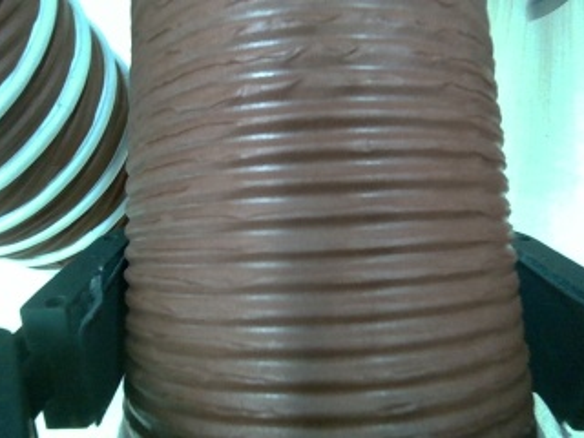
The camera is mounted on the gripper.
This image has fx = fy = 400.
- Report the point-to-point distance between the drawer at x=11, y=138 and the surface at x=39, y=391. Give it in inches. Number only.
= not visible
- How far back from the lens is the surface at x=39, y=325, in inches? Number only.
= 2.4
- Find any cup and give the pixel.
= x=322, y=238
